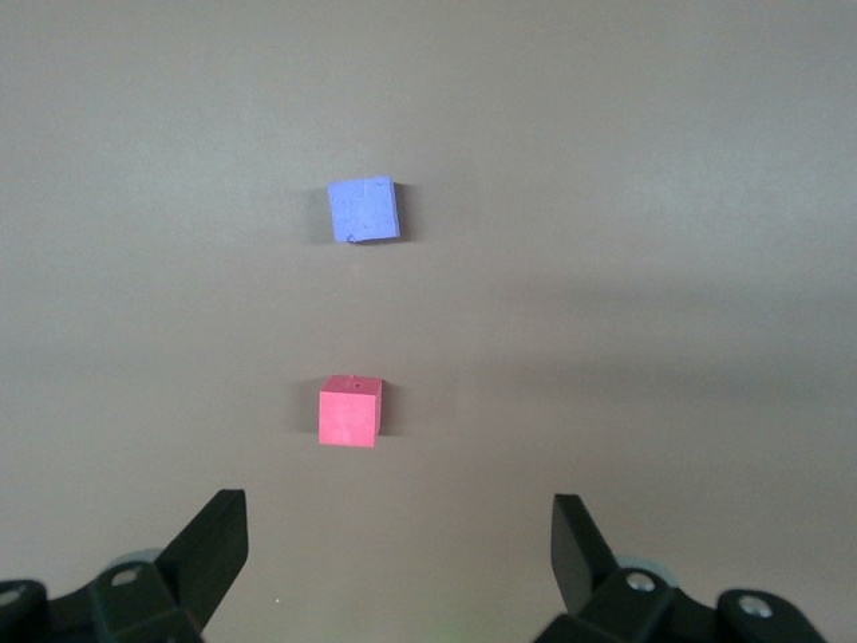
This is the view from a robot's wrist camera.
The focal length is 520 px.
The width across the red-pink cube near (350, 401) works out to 64 millimeters.
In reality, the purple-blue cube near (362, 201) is 63 millimeters wide.
